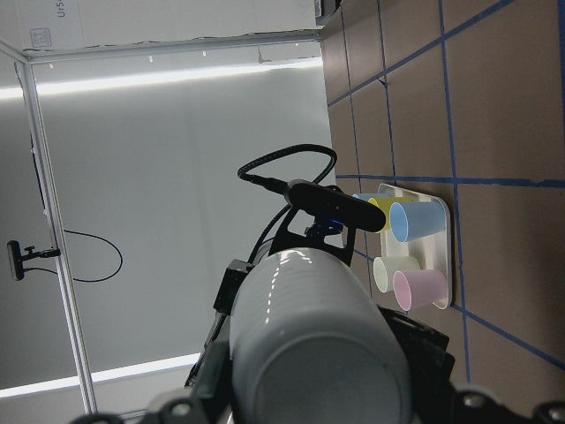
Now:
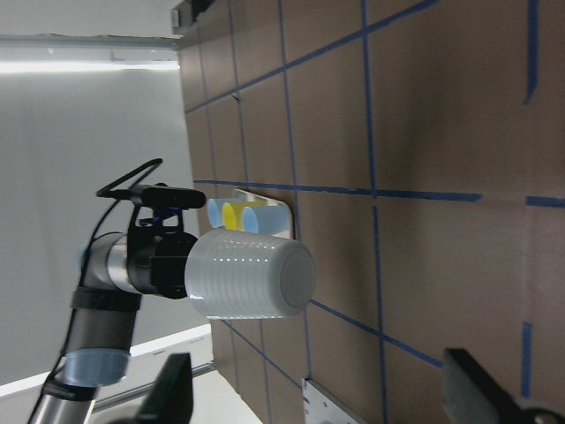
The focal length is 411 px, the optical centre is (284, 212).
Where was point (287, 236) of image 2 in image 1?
[444, 237]
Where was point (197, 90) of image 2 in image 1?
[340, 79]
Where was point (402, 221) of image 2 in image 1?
out of view
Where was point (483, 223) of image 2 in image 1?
out of view
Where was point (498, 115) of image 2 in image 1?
out of view
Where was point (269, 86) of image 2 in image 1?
[423, 63]
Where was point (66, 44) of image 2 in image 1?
[218, 48]
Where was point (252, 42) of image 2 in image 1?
[402, 16]
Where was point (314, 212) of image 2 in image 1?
[480, 210]
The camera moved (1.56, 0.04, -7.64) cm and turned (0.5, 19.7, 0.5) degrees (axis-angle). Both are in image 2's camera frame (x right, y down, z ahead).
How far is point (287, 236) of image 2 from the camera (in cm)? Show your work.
In image 1: (444, 237)
Lens distortion: small
Corrected for the turn = (444, 237) rotated by (-0.5, -19.7, -0.5) degrees = (296, 238)
Shift in x = 296 - 287 = 9 px, too small to triangulate
Estimated depth ≈ 89.3 cm
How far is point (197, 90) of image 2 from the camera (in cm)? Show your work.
In image 1: (340, 79)
Lens distortion: small
Corrected for the turn = (340, 79) rotated by (-0.5, -19.7, -0.5) degrees = (196, 81)
Shift in y = 81 - 90 = -9 px, too small to triangulate
Estimated depth ≈ 127.8 cm
